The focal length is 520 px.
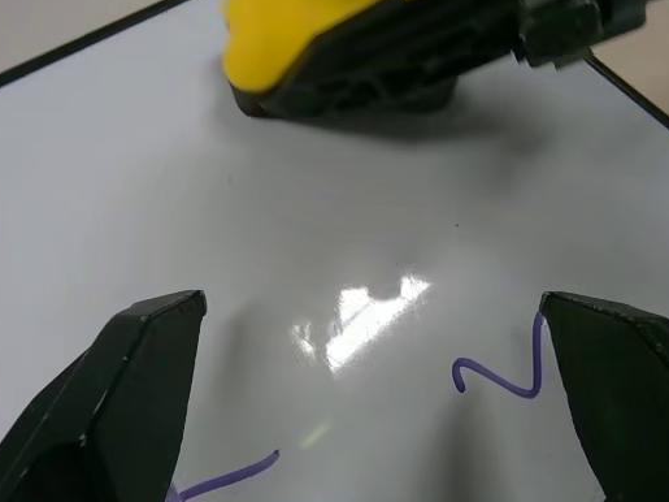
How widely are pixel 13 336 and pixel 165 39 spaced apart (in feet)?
0.368

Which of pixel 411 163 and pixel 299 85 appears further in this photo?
pixel 411 163

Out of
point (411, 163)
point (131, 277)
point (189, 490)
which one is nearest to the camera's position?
point (189, 490)

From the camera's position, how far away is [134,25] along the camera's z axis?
0.186 meters

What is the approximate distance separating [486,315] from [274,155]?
0.264ft

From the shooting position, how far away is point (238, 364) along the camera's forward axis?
0.432 feet

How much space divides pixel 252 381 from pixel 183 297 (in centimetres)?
4.3

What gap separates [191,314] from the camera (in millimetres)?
99

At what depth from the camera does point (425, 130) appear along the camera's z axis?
0.566 ft

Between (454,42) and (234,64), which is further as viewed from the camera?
(234,64)

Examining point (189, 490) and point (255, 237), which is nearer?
point (189, 490)

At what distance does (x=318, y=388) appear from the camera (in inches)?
5.19

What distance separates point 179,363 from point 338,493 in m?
0.057

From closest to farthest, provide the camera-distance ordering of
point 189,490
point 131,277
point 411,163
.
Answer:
point 189,490, point 131,277, point 411,163

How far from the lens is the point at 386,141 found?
0.556ft

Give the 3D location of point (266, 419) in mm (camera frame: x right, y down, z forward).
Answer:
(-17, 42, 127)

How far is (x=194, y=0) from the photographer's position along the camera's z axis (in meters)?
0.194

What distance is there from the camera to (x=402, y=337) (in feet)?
0.462

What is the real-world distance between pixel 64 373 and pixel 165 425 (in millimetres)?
19

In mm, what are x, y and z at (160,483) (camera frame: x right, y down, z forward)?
(-27, 35, 77)

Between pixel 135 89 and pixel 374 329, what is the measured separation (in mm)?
110

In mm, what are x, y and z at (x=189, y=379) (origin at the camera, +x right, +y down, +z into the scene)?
(-27, 24, 96)

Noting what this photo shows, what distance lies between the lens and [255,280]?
14.3 centimetres
